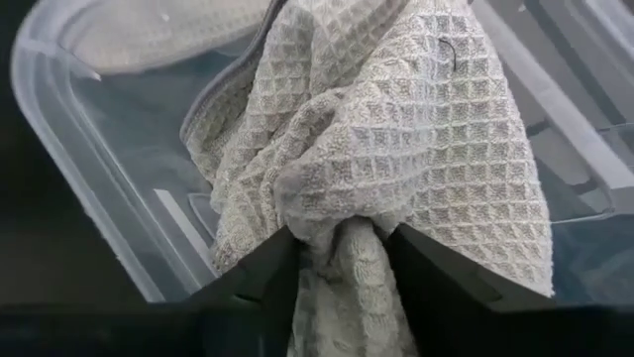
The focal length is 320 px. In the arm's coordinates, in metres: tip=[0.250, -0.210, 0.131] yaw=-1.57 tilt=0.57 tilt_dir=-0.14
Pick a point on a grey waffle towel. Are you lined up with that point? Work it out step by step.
Grey waffle towel: at (395, 170)
Spot straight below the gripper: (349, 234)
Error right in the picture ~ 0.008 m
Error up in the picture ~ 0.016 m
Picture right, in the arm's axes = (cos(yaw), sin(yaw)) = (cos(-1.57), sin(-1.57)) = (0.001, -1.000)
Picture up, in the arm's axes = (-sin(yaw), cos(yaw)) = (1.000, 0.001)
Move = error right * picture right + error up * picture up = 0.008 * (0.001, -1.000) + 0.016 * (1.000, 0.001) = (0.016, -0.008) m
New position = tip + move = (0.250, -0.210) + (0.016, -0.008) = (0.266, -0.218) m
Length of the move = sqrt(0.016**2 + (-0.008)**2) = 0.018 m
Lined up (within 0.02 m)? 0.018 < 0.02, so yes
